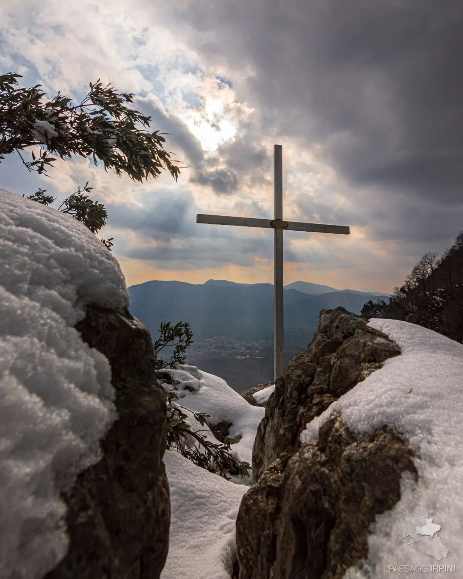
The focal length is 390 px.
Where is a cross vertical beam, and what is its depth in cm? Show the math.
Location: (278, 247)
Endpoints: (274, 145), (281, 374)
Apparent size = √((281 − 274)² + (374 − 145)²) = 229 px
Physical size ≈ 290.9 cm
Distance = focal length × physical size / apparent size = 390 × 290.9 / 229 = 495.4 cm
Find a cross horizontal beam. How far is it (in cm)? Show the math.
Location: (271, 223)
Endpoints: (196, 218), (349, 230)
Apparent size = √((349 − 196)² + (230 − 218)²) = 153 px
Physical size ≈ 191.4 cm
Distance = focal length × physical size / apparent size = 390 × 191.4 / 153 = 487.9 cm
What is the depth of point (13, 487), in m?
1.266
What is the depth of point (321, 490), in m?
1.662
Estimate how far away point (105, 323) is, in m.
1.573
